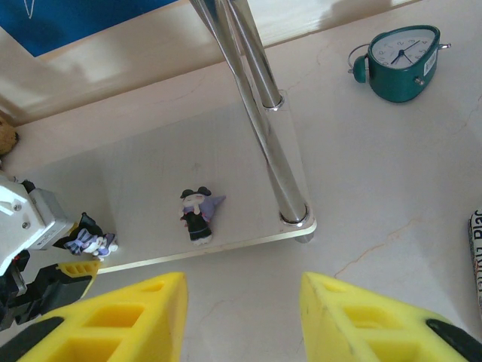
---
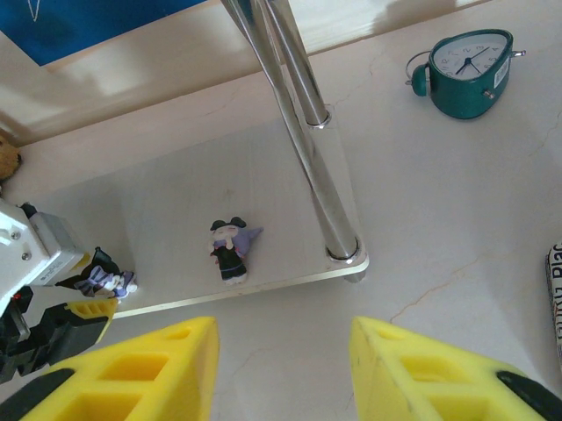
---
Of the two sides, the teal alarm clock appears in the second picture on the right.
